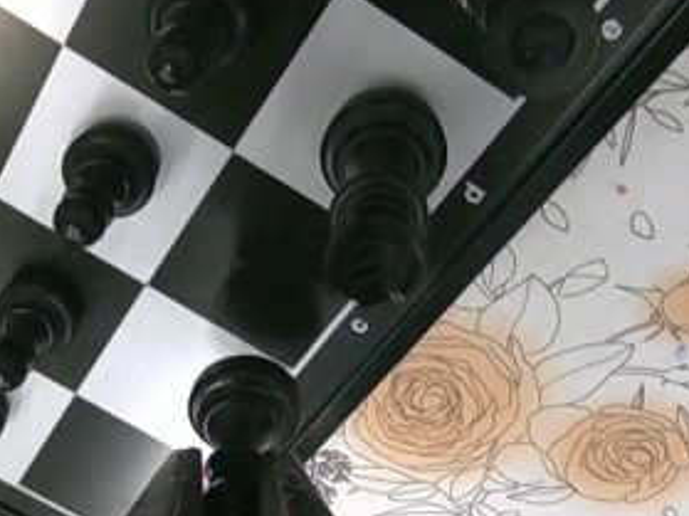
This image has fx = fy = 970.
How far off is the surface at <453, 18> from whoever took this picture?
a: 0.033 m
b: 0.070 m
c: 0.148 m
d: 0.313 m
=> c
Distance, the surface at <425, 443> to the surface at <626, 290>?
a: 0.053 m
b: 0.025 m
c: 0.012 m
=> a
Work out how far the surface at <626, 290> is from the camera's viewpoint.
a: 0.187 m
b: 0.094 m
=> a
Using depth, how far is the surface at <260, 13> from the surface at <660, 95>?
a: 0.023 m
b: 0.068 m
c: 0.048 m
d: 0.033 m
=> b
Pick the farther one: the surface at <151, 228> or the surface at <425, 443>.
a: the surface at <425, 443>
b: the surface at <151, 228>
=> a
